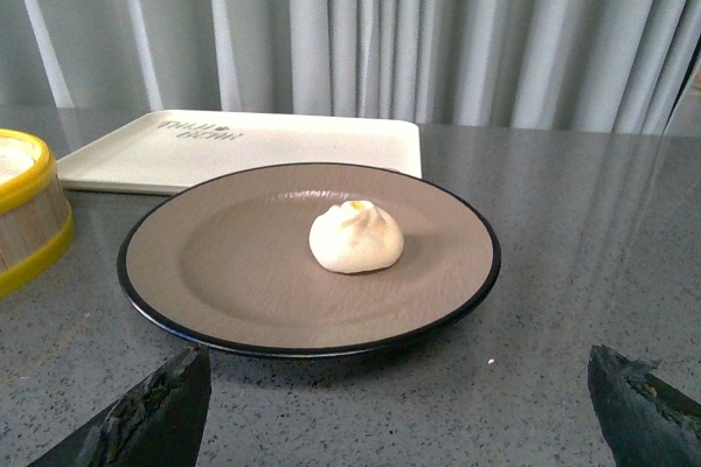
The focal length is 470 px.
Question: Gripper needs to go left or right to reach the plate seen at (x=217, y=265)?
Answer: left

Question: Is the gripper going to be short of the plate seen at (x=217, y=265) even after moving 70 mm in the direction it points?
Answer: yes

